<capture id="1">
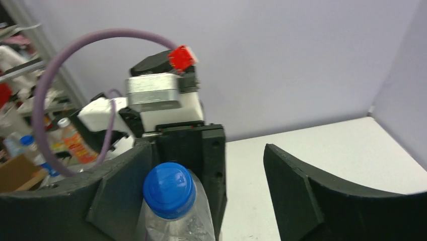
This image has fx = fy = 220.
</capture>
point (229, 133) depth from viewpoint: 33.9 in
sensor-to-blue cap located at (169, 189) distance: 4.8 in
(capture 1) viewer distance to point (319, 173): 3.6 in
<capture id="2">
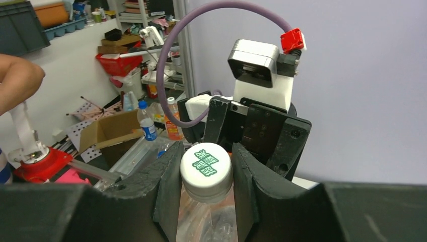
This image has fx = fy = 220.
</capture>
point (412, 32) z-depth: 17.6 in
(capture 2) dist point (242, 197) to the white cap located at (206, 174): 1.2 in
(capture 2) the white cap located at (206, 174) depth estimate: 4.8 in
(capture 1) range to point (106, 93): 27.0 in
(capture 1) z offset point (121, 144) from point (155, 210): 17.5 in
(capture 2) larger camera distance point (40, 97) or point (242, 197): point (40, 97)
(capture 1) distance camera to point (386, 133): 31.8 in
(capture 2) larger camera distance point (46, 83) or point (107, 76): point (107, 76)
